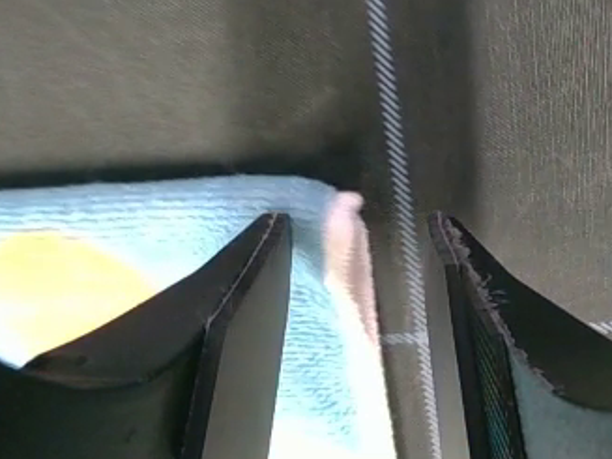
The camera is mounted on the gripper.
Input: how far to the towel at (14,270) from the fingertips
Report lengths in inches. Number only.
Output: 3.2
